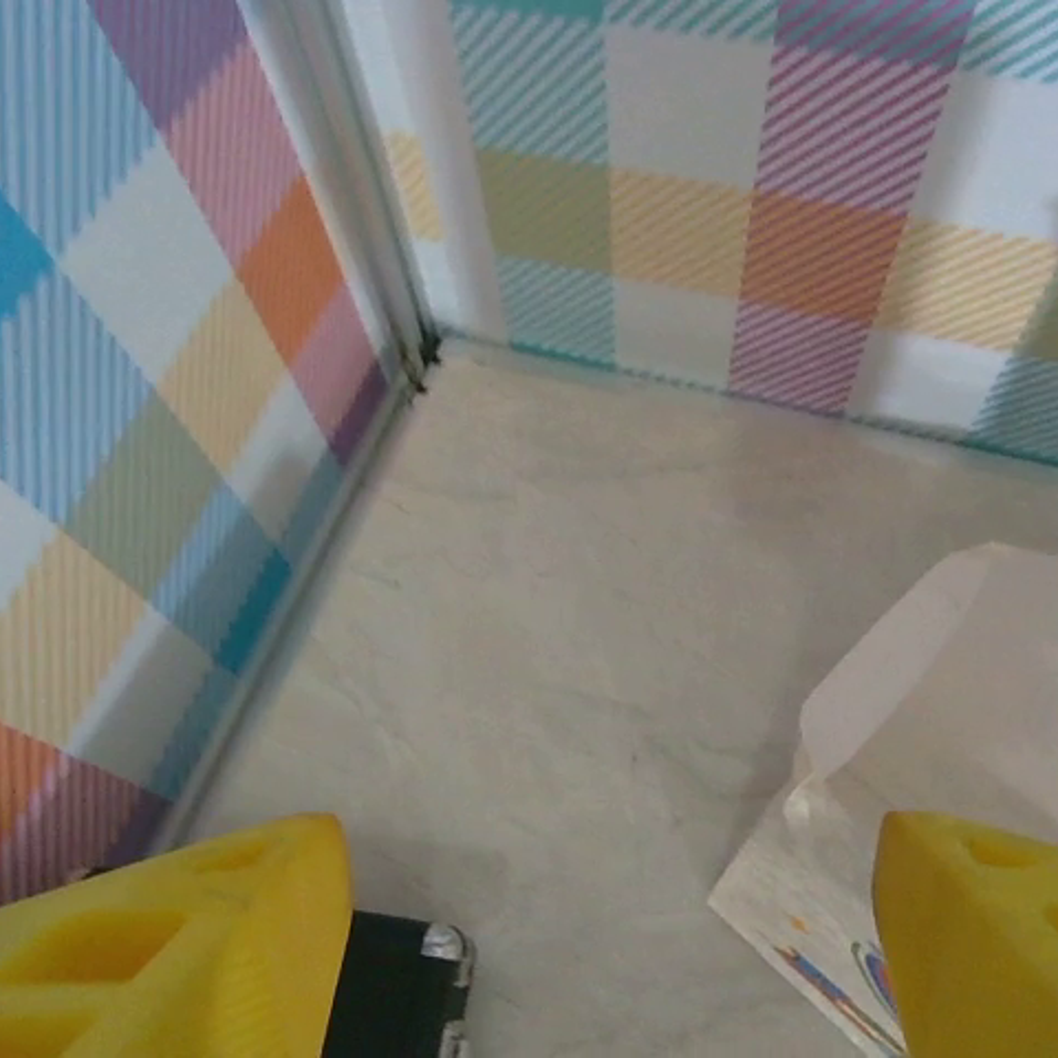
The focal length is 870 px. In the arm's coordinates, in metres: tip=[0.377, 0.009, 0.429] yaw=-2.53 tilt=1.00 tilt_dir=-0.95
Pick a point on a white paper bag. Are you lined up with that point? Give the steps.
White paper bag: pixel (1052, 699)
Spot straight below the gripper: (611, 1015)
Offset right in the picture: about 0.170 m
Offset up in the picture: about 0.098 m
Picture right, in the arm's axes = (cos(yaw), sin(yaw)) = (cos(-2.53), sin(-2.53)) = (-0.819, -0.574)
Picture up, in the arm's axes = (-sin(yaw), cos(yaw)) = (0.574, -0.819)
Move = offset right * picture right + offset up * picture up = 0.170 * (-0.819, -0.574) + 0.098 * (0.574, -0.819) = (-0.083, -0.178) m
Target = tip + move = (0.377, 0.009) + (-0.083, -0.178) = (0.294, -0.169) m
Length of the move = sqrt((-0.083)^2 + (-0.178)^2) = 0.196 m
Lined up (within 0.02 m)? 0.196 >= 0.02, so no
